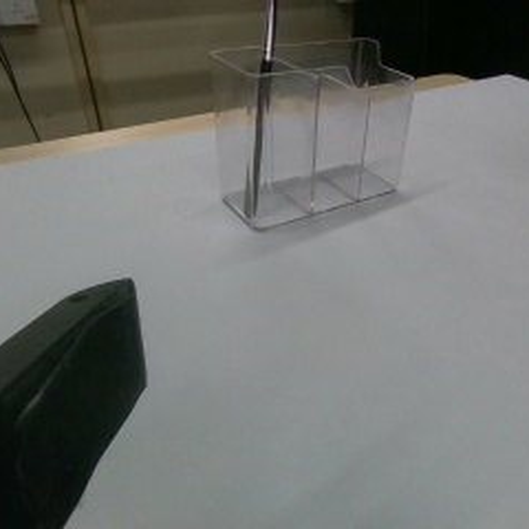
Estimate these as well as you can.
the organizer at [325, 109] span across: 131 mm
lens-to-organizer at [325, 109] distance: 291 mm
